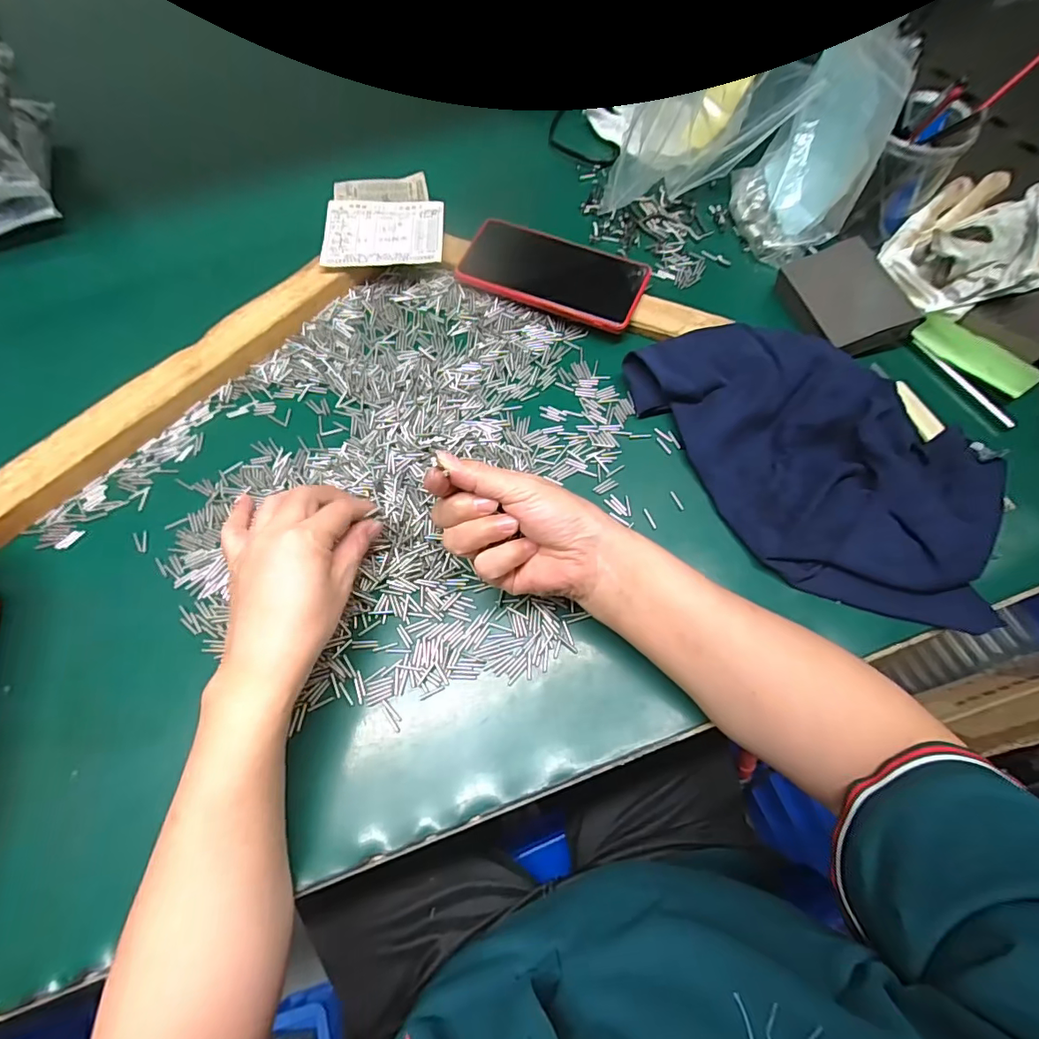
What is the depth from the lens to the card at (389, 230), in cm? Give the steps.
Opposite edges: (323, 234), (443, 235)
Actual span parallel to the image plane ≈ 11.3 cm
Span in the image = √((443 - 323)² + (235 - 234)²) = 120 px
Focal length ≈ 500 px
Depth = focal length × actual span / span in the image = 500 × 11.3 / 120 = 47.1 cm
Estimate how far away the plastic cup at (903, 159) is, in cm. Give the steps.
Opposite edges: (944, 91), (867, 242)
Actual span parallel to the image plane ≈ 15.1 cm
Span in the image = √((944 - 867)² + (242 - 91)²) = 169 px
Depth = focal length × actual span / span in the image = 500 × 15.1 / 169 = 44.7 cm
